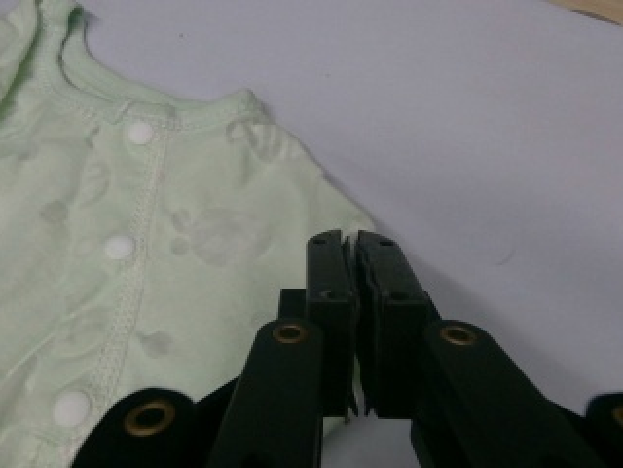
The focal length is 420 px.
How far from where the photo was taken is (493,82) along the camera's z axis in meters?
0.163

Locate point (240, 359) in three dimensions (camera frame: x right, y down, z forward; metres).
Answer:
(-0.016, 0.027, 0.092)

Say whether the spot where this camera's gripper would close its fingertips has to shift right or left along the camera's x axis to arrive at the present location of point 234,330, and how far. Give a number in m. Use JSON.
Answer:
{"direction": "left", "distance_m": 0.028}

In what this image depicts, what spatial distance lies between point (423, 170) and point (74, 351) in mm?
121

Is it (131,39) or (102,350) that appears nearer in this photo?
(102,350)

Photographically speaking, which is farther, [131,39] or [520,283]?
[131,39]

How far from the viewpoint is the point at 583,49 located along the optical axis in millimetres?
168

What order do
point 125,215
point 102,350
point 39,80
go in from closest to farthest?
point 102,350
point 125,215
point 39,80

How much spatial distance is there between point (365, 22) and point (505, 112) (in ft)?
0.241

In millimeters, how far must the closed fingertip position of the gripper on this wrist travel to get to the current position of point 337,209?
15

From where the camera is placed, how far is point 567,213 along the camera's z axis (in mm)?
134

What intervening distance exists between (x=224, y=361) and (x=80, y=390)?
0.046 m

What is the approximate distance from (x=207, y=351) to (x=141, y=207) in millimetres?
57

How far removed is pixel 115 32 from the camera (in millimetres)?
193

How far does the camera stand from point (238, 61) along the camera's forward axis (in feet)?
0.584

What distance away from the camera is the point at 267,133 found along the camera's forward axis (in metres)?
0.151

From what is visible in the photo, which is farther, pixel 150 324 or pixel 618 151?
pixel 618 151

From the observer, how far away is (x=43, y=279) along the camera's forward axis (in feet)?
0.423

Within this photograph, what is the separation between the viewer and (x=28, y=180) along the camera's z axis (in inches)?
5.74

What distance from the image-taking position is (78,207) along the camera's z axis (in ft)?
0.459

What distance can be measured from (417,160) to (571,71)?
75 millimetres

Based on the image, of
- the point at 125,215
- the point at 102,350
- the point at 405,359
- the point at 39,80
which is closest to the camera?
the point at 405,359

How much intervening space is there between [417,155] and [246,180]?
6.0cm

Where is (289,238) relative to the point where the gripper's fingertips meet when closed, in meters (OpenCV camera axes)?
(-0.014, -0.005, 0.014)

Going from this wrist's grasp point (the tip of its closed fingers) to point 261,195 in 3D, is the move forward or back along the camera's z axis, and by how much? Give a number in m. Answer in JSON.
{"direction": "forward", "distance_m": 0.028}

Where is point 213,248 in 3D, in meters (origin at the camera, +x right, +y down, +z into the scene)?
(-0.031, 0.005, 0.131)

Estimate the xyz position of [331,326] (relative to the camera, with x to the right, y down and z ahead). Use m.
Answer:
(0.004, 0.016, 0.075)
